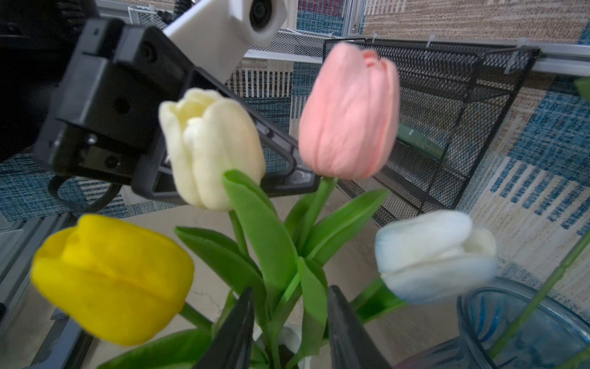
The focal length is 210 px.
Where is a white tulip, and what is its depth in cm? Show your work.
Location: (207, 126)
Edge pixels: (169, 159), (259, 137)
Size in pixels = sqrt((259 - 169)**2 + (159 - 137)**2) = 93 px
Physical size ~ 3.4 cm
Depth = focal length * physical size / size in pixels = 210 * 3.4 / 93 = 7.7 cm
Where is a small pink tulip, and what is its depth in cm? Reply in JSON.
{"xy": [351, 110], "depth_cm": 7.5}
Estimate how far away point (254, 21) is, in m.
0.135
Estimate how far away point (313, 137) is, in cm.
8.5
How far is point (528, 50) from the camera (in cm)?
27.4
